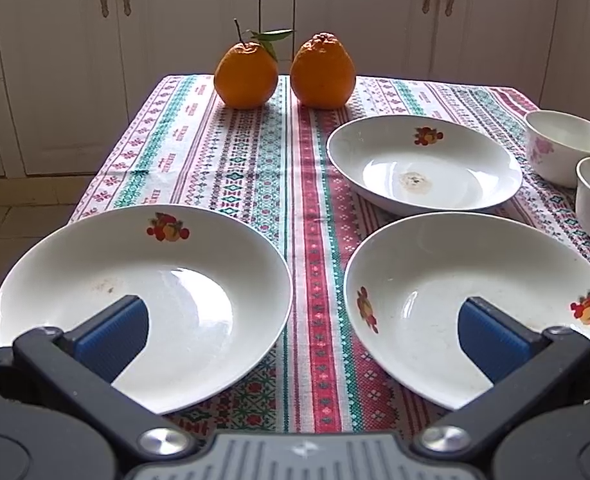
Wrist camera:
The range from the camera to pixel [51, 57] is 111.2 cm.
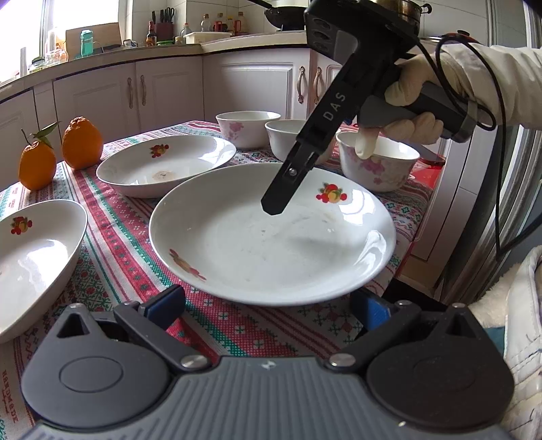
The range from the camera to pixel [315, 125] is 14.3 cm.
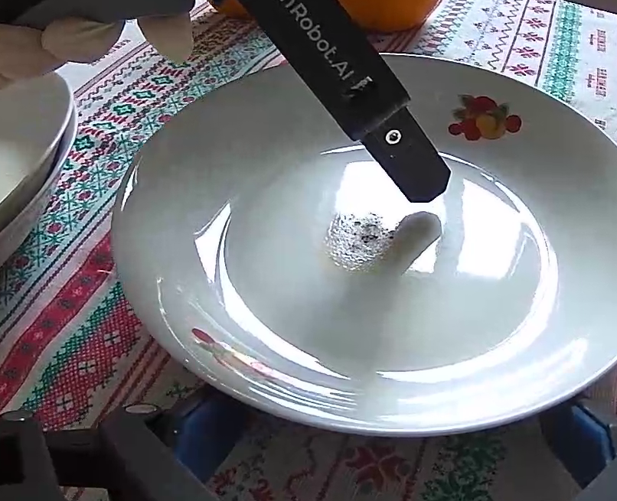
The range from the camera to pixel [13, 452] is 8.1 cm.
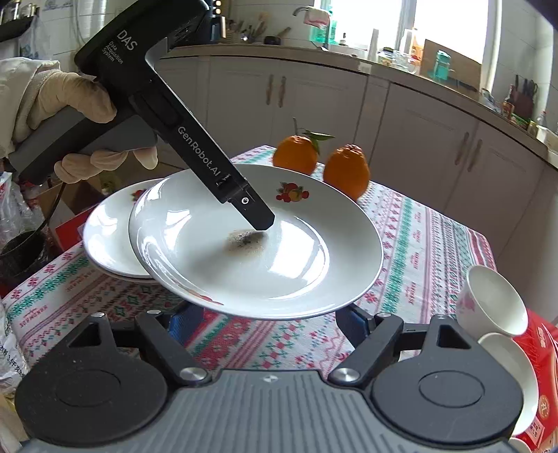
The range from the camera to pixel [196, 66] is 106.0 cm.
